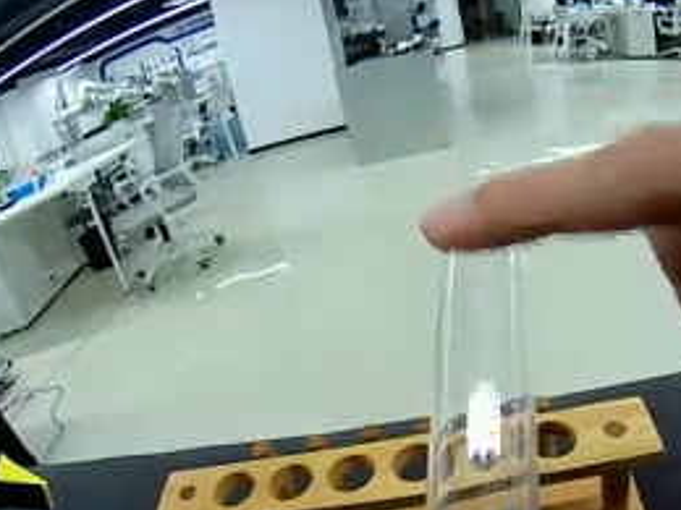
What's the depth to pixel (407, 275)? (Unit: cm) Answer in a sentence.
I'd estimate 231 cm.
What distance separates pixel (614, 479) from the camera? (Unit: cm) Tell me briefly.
21 cm.
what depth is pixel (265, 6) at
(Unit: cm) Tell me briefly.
456 cm or so.
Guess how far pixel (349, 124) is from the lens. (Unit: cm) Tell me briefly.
376 cm.
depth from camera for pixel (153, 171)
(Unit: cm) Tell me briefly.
Close to 315 cm.
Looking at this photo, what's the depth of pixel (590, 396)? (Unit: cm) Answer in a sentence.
It's roughly 33 cm from the lens.
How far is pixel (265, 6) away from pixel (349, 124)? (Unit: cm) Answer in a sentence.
It's about 174 cm.
